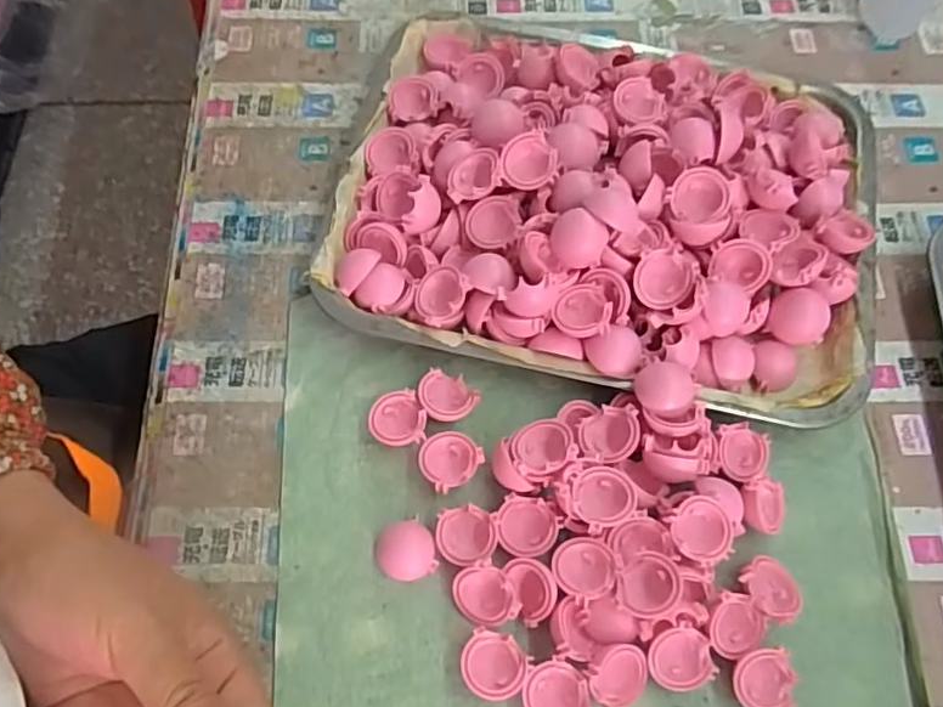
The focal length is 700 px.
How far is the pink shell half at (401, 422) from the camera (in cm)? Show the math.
Endpoints: (367, 418), (427, 418)
Real span ≈ 3.1 cm
Span in the image = 427 − 367 = 60 px
Depth = focal length × real span ÷ span in the image = 700 × 3.1 ÷ 60 = 36.2 cm
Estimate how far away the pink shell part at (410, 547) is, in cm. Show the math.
Endpoints: (407, 519), (407, 584)
Real span ≈ 3.2 cm
Span in the image = 584 − 519 = 65 px
Depth = focal length × real span ÷ span in the image = 700 × 3.2 ÷ 65 = 34.5 cm
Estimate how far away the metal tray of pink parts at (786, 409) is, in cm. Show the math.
Endpoints: (346, 157), (875, 275)
Real span ≈ 30.8 cm
Span in the image = √((875 − 346)² + (275 − 157)²) = 542 px
Depth = focal length × real span ÷ span in the image = 700 × 30.8 ÷ 542 = 39.8 cm
